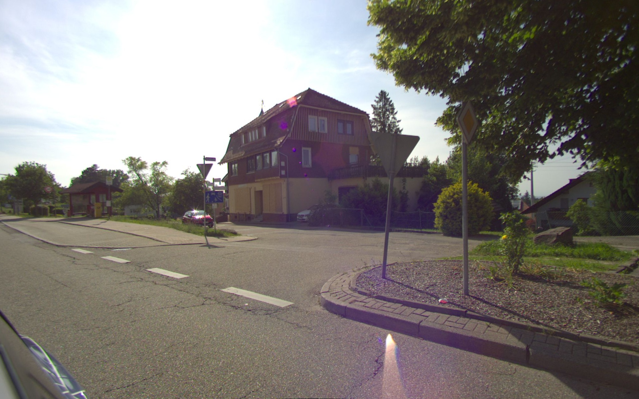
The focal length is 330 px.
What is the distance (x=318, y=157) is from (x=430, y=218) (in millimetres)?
11514

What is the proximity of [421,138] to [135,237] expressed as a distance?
14.0m

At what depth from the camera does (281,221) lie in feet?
98.8

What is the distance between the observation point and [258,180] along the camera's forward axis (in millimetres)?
32636

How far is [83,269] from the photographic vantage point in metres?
8.01

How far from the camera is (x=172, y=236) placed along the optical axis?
15.6m

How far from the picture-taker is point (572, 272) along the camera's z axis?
18.4 feet

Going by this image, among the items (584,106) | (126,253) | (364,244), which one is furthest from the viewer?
(364,244)

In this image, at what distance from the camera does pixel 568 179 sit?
4401cm

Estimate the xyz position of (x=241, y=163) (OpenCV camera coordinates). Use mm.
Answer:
(-8210, -3800, 37267)

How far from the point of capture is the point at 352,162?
113 feet

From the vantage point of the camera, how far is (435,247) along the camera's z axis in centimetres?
1175

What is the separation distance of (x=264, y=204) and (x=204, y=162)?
17492 mm

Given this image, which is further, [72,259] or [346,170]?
[346,170]

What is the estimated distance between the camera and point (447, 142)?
6.12 metres

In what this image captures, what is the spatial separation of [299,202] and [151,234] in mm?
15713

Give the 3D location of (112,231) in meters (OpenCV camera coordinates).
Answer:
(-11.25, 1.77, 18.49)

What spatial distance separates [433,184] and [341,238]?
67.6ft

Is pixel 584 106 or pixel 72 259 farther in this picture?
pixel 72 259

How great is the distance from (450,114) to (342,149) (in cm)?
2872

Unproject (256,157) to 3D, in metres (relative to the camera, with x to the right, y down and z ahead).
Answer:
(-5.75, -3.93, 32.93)

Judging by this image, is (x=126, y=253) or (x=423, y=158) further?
(x=423, y=158)

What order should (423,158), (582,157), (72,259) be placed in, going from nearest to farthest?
(582,157) → (72,259) → (423,158)
